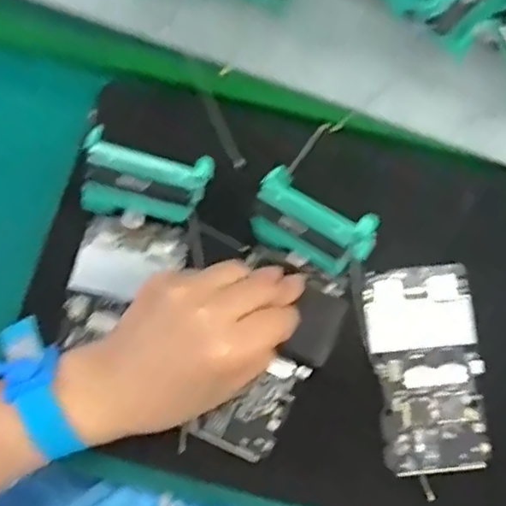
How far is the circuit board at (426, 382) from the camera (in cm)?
38.3
